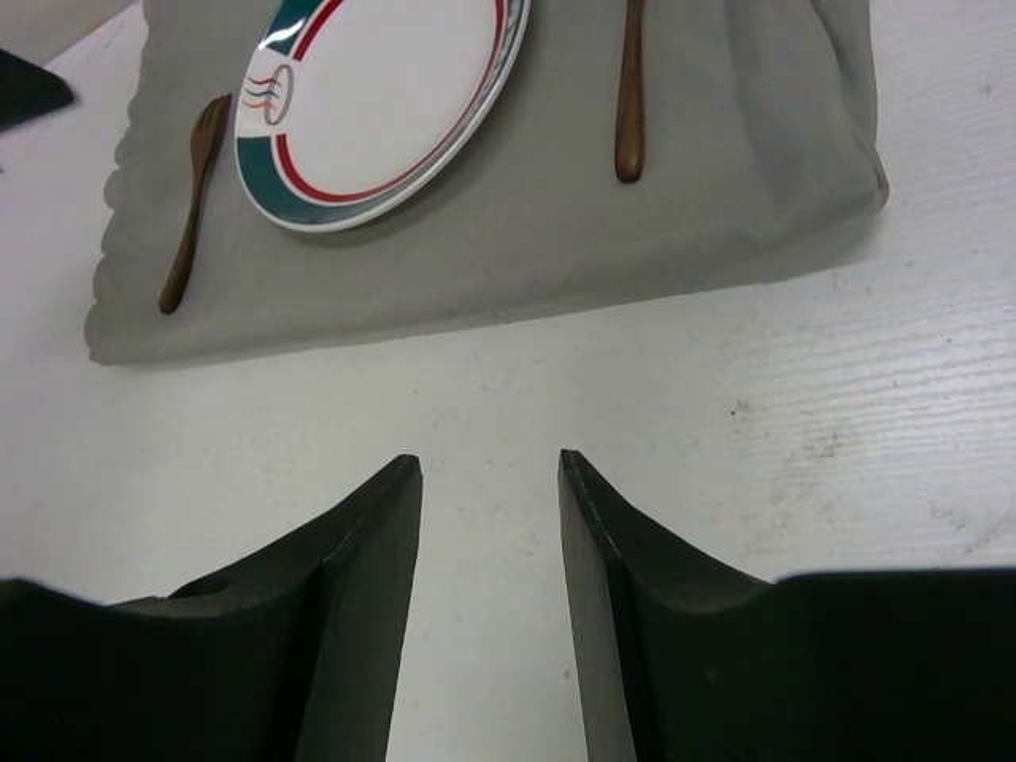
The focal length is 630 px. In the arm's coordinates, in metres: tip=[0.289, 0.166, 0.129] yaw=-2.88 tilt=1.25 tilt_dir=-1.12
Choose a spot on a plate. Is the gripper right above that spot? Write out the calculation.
Plate: pixel (365, 94)
Going straight down, the gripper lands at: (637, 512)
Gap right in the picture ≈ -0.126 m
Gap up in the picture ≈ 0.234 m
Picture right, in the arm's axes = (cos(yaw), sin(yaw)) = (cos(-2.88), sin(-2.88)) = (-0.966, -0.259)
Picture up, in the arm's axes = (-sin(yaw), cos(yaw)) = (0.259, -0.966)
Move = gap right × picture right + gap up × picture up = -0.126 × (-0.966, -0.259) + 0.234 × (0.259, -0.966) = (0.182, -0.193) m
New position = tip + move = (0.289, 0.166) + (0.182, -0.193) = (0.471, -0.027) m
Distance to move = √(0.182² + (-0.193)²) = 0.265 m
Lined up (within 0.02 m)? 0.265 ≥ 0.02, so no
